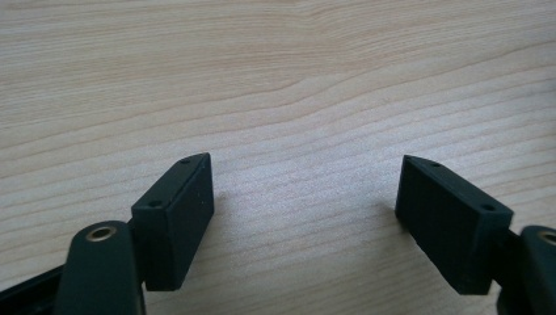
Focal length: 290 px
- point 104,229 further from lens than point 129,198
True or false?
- false
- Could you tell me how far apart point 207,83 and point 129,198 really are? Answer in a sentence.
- The real-world distance between point 207,83 and point 129,198 is approximately 6.4 cm.
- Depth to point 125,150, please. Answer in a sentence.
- Point 125,150 appears at a camera distance of 11.9 cm.
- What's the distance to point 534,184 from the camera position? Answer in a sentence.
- The range from the camera to point 534,184 is 11.3 cm.
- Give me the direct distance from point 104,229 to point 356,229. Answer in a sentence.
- Measured point to point, point 104,229 and point 356,229 are 8.0 cm apart.
